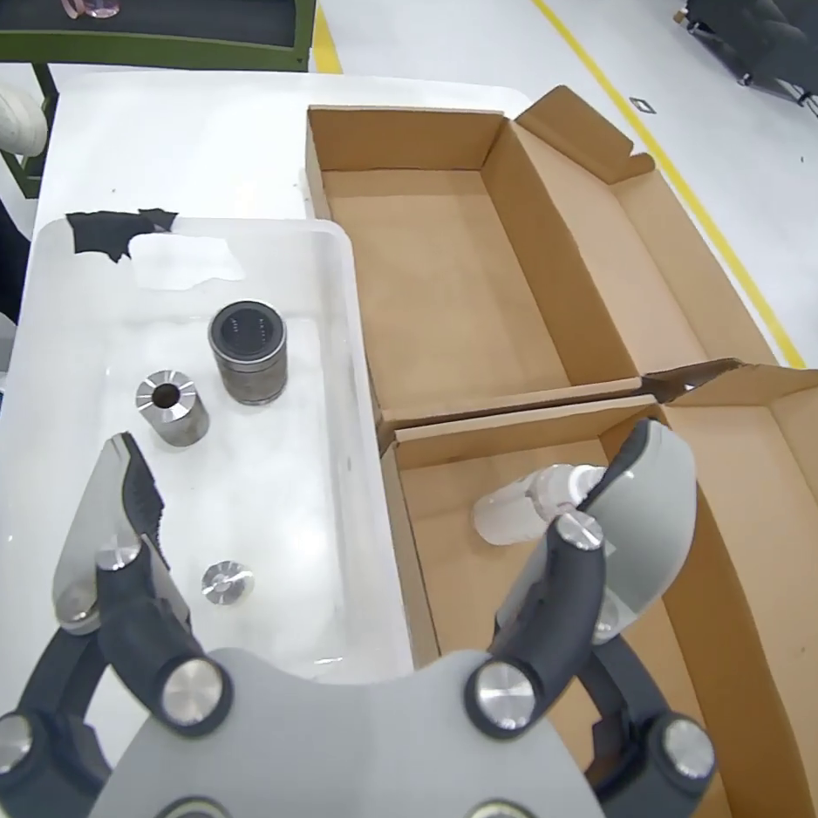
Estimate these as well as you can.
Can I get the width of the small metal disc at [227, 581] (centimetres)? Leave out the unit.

2.8

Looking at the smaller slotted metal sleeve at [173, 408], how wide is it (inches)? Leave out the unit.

1.5

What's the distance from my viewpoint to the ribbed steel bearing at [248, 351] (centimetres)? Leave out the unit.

27.4

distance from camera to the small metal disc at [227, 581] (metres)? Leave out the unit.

0.235

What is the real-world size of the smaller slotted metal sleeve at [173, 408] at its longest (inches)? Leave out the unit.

2.2

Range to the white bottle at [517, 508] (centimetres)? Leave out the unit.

25.6

